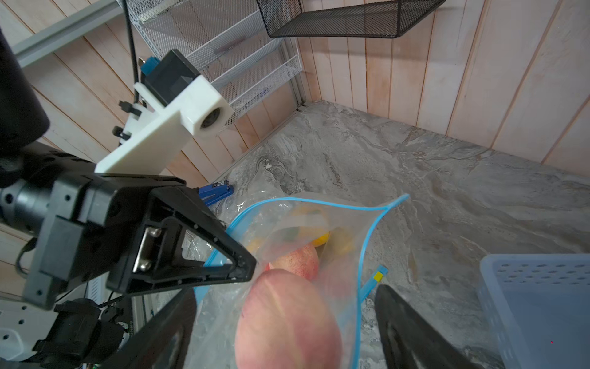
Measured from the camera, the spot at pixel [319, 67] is 25.6 inches away.
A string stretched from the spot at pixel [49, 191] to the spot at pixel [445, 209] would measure 19.3 inches.
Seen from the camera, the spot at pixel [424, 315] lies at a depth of 11.4 inches.
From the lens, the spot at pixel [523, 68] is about 12.3 inches away.
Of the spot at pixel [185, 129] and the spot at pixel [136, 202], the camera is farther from the spot at pixel [185, 129].
